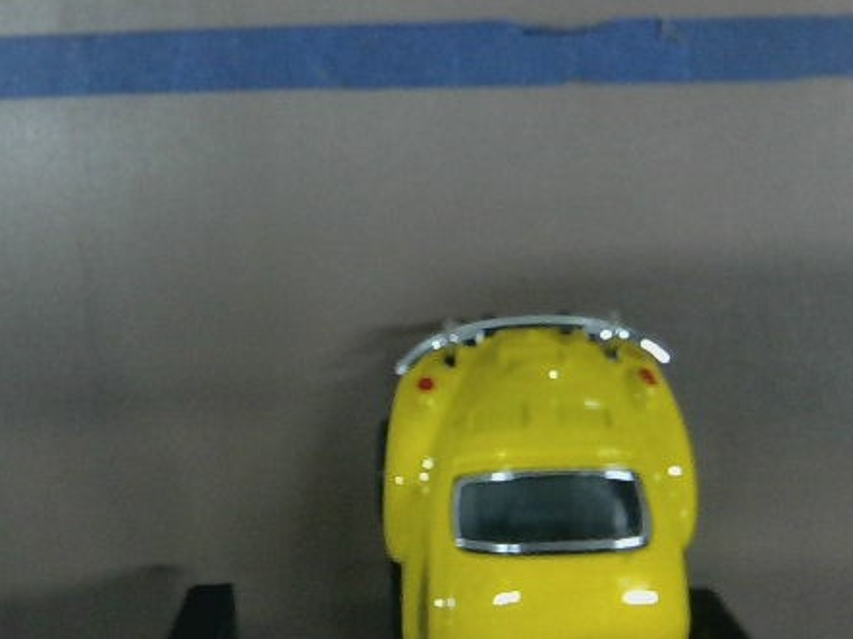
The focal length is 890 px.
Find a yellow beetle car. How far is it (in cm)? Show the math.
Pixel: (537, 473)
Edges: (386, 539), (689, 539)
Size in the image = 689 - 386 = 303 px
Physical size ≈ 4.3 cm
Distance = focal length · physical size / size in the image = 890 · 4.3 / 303 = 12.6 cm
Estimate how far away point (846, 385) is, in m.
0.149
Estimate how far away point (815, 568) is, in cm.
15.4
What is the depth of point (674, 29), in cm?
14.3
